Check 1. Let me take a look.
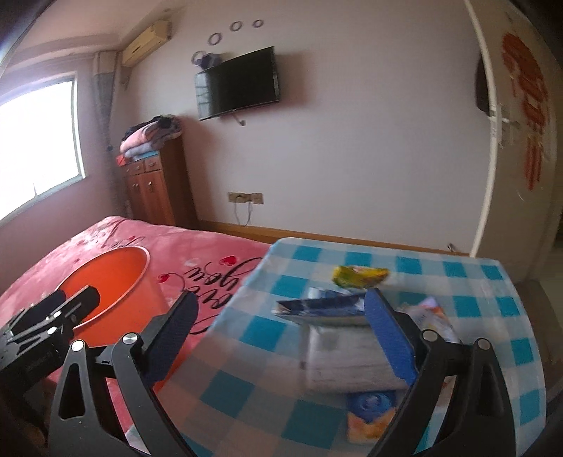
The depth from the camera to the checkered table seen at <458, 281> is 13 inches.
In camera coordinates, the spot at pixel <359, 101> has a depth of 44 inches.
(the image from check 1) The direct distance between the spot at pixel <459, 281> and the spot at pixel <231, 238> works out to 29 inches.
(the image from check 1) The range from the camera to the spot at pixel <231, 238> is 31 inches.
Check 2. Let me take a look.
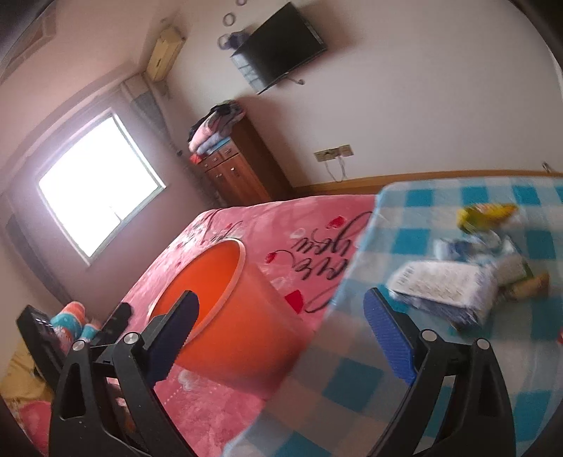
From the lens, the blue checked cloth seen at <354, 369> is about 8 inches away.
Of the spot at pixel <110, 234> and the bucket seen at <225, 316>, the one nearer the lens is the bucket seen at <225, 316>.
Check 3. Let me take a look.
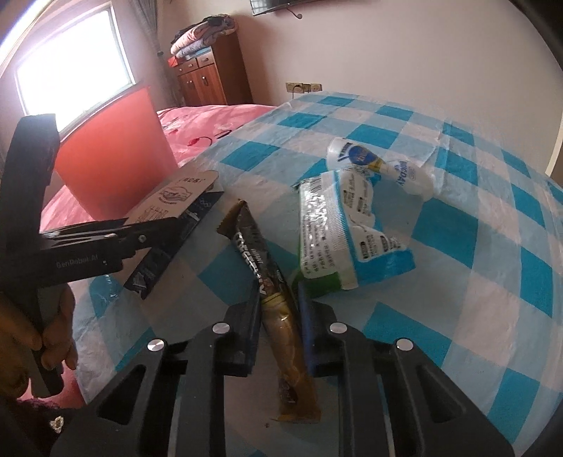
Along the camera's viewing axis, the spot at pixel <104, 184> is 8 inches out.
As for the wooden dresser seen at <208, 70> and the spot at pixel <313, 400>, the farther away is the wooden dresser seen at <208, 70>.
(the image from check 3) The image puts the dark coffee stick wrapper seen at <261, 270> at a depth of 5 inches.
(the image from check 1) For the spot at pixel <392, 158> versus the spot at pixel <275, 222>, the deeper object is the spot at pixel <275, 222>.
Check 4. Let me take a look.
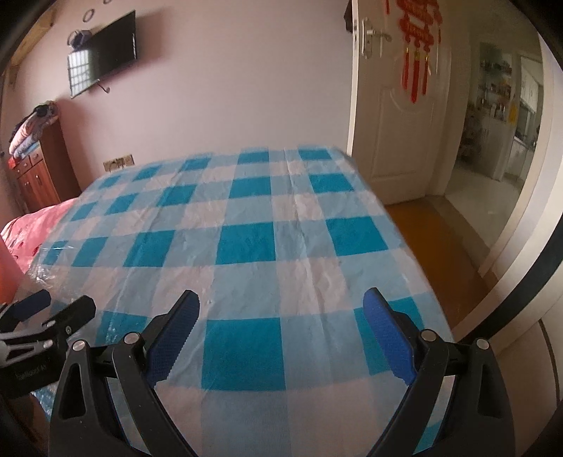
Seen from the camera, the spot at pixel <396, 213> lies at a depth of 51 inches.
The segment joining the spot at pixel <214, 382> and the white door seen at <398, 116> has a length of 50 inches.
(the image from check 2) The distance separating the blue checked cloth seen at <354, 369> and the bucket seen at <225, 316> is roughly 6 inches.
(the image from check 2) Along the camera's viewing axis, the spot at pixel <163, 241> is 93 inches out.
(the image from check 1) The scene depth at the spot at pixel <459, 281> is 13 inches.
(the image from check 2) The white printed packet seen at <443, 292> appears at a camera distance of 7 inches.
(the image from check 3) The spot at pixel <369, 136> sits 9 inches from the camera.
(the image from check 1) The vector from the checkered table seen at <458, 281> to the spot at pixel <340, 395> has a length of 13 inches.
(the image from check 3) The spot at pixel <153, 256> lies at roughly 6 inches from the camera.
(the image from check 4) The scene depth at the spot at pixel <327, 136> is 52 inches.
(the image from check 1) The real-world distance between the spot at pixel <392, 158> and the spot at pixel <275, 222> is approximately 41 inches.
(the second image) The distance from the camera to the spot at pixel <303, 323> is 14 inches.
